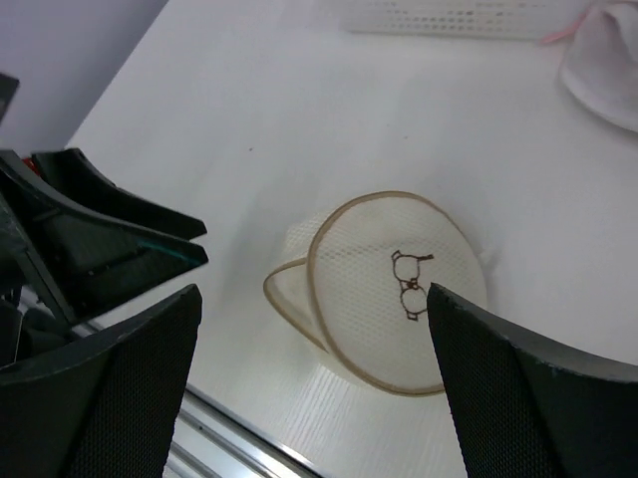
**Question:** i need the depth for the spot at pixel x=580, y=54
(Unit: cm) Roughly is fine. Spell it out.
**Answer:** thirty-eight centimetres

**Question:** How far off is the spot at pixel x=183, y=453 from the spot at pixel x=168, y=29? (Unit: cm) Roughly is fine. Spell it out.
**Answer:** sixty-six centimetres

**Question:** Estimate the distance from the camera to the spot at pixel x=168, y=29. (Unit: cm) Roughly is fine. Spell it out.
**Answer:** sixty-seven centimetres

